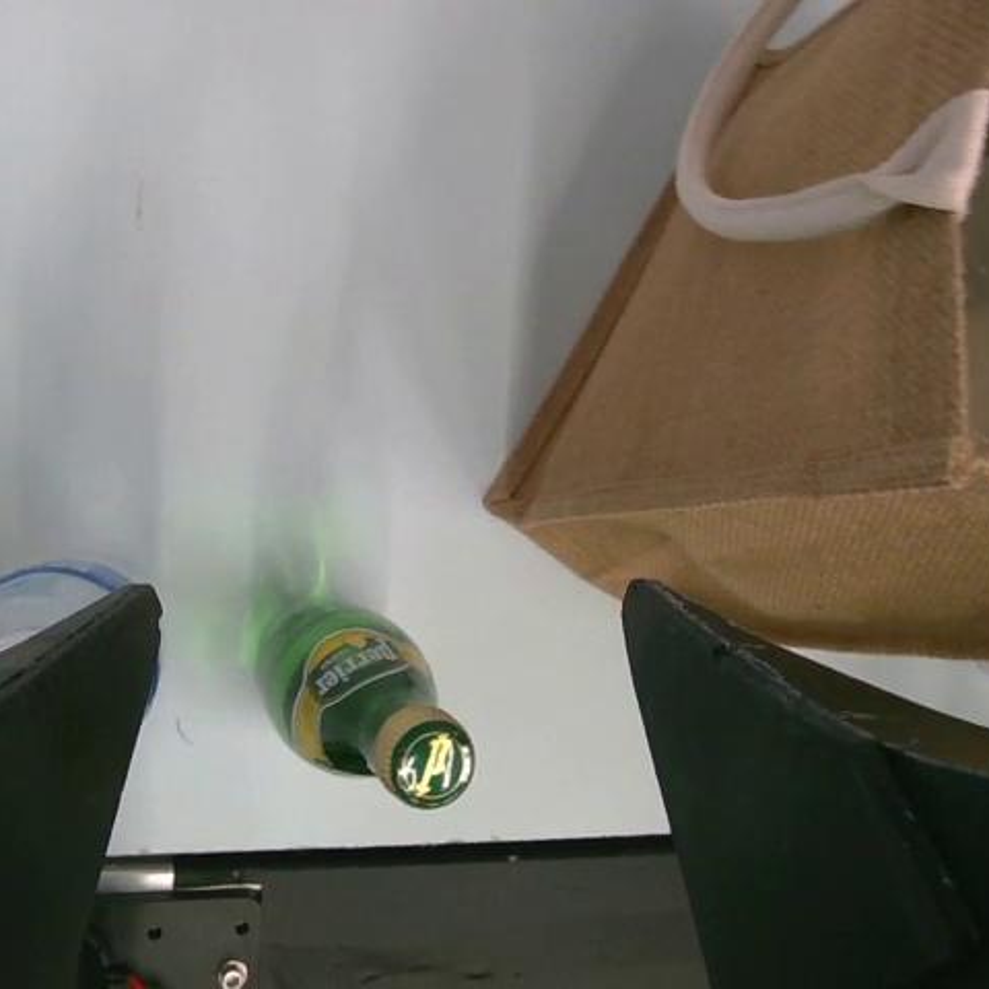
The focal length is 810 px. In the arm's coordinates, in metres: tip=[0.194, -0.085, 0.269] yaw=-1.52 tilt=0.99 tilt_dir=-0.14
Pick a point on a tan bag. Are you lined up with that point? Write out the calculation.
Tan bag: at (755, 441)
Spot straight below the gripper: (252, 577)
Offset right in the image ≈ 0.148 m
Offset up in the image ≈ 0.047 m
Image right, in the arm's axes = (cos(yaw), sin(yaw)) = (cos(-1.52), sin(-1.52)) = (0.051, -0.999)
Image up, in the arm's axes = (-sin(yaw), cos(yaw)) = (0.999, 0.051)
Move = offset right × image right + offset up × image up = 0.148 × (0.051, -0.999) + 0.047 × (0.999, 0.051) = (0.055, -0.145) m
Goal = tip + move = (0.194, -0.085) + (0.055, -0.145) = (0.249, -0.230) m
Distance to move = √(0.055² + (-0.145)²) = 0.155 m
Lined up (within 0.02 m)? 0.155 ≥ 0.02, so no
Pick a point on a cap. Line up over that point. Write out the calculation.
Cap: at (421, 751)
Spot straight below the gripper: (252, 577)
Offset right in the image ≈ 0.030 m
Offset up in the image ≈ -0.047 m
Image right, in the arm's axes = (cos(yaw), sin(yaw)) = (cos(-1.52), sin(-1.52)) = (0.051, -0.999)
Image up, in the arm's axes = (-sin(yaw), cos(yaw)) = (0.999, 0.051)
Move = offset right × image right + offset up × image up = 0.030 × (0.051, -0.999) + (-0.047) × (0.999, 0.051) = (-0.045, -0.032) m
Goal = tip + move = (0.194, -0.085) + (-0.045, -0.032) = (0.149, -0.117) m
Distance to move = √((-0.045)² + (-0.032)²) = 0.055 m
Already lined up (within 0.02 m)? 0.055 ≥ 0.02, so no
